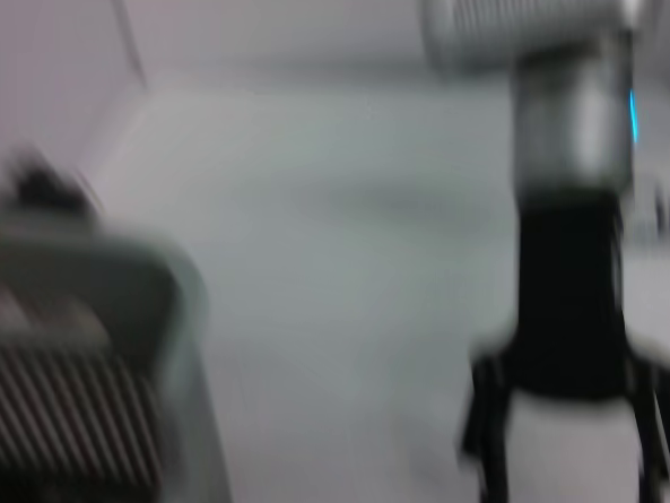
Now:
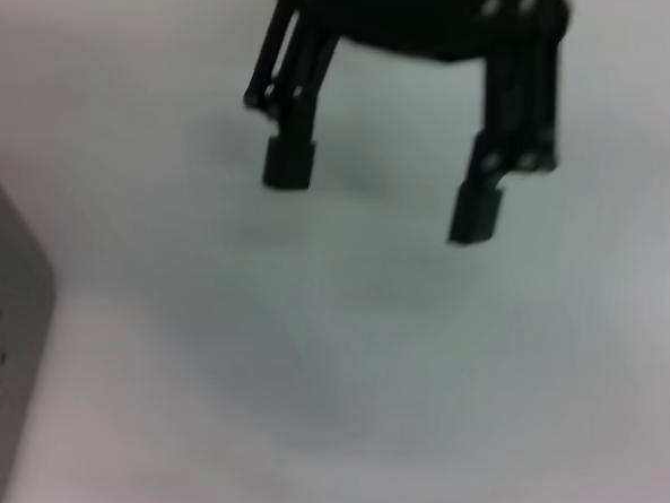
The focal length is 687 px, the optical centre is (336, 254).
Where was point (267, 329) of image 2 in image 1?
out of view
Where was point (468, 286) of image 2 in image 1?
out of view
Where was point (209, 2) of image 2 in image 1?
[337, 348]
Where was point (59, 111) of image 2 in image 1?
[238, 429]
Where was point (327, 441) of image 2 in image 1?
out of view
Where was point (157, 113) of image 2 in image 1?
[307, 429]
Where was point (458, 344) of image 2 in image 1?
out of view
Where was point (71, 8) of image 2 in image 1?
[242, 354]
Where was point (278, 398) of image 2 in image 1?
out of view
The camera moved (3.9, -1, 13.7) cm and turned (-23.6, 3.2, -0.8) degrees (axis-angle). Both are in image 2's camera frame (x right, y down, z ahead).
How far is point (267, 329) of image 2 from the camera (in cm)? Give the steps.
Same point in image 1: out of view, so can't triangulate
Depth ≈ 27.6 cm
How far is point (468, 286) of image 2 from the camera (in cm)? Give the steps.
Same point in image 1: out of view, so can't triangulate
Depth ≈ 28.5 cm
